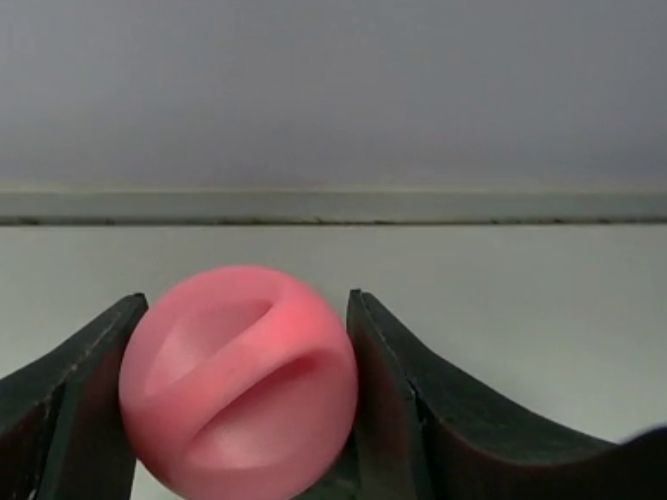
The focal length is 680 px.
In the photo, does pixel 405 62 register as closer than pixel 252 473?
No

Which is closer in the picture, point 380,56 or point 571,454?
point 571,454

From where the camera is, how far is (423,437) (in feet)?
0.26

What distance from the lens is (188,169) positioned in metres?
0.52

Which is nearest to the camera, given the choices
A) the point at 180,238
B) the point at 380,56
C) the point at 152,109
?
the point at 380,56

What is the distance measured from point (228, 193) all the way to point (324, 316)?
0.44m

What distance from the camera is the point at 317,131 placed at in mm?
487

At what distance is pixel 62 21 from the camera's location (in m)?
0.38

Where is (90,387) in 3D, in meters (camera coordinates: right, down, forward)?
(-0.035, 0.019, 0.095)

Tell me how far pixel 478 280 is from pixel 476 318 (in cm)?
3.0

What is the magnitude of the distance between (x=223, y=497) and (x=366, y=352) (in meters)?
0.03

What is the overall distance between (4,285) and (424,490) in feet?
1.56

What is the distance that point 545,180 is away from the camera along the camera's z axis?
21.89 inches

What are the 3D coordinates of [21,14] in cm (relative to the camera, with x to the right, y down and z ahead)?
(-17.9, -13.5, 37.1)

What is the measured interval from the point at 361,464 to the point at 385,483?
0.03 meters

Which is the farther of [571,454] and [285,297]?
[285,297]

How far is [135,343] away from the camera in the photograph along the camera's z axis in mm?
115

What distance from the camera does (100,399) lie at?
10.1 cm

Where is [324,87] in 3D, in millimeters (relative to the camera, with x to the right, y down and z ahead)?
(-6, -107, 445)

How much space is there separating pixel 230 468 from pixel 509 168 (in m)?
0.47

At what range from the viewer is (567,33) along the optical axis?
1.358ft

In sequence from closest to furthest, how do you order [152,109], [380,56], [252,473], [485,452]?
[485,452]
[252,473]
[380,56]
[152,109]

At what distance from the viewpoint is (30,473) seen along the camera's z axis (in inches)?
2.86
